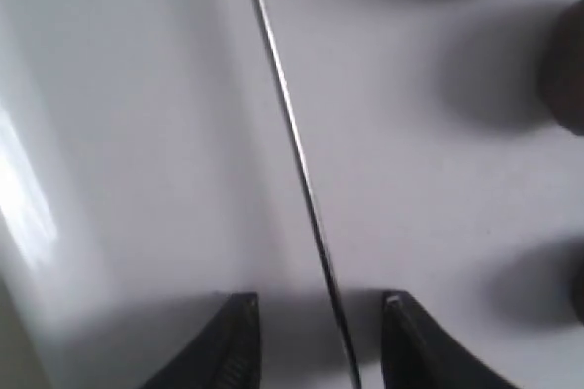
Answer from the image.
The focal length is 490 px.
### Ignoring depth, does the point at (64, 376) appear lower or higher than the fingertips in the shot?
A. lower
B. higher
A

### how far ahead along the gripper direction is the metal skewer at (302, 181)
7 millimeters

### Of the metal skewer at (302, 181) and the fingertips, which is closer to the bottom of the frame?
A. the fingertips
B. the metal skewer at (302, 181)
A

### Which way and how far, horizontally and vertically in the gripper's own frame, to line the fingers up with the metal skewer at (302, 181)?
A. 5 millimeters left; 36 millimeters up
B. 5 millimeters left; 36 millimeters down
A

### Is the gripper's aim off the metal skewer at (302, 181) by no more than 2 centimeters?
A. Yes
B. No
B

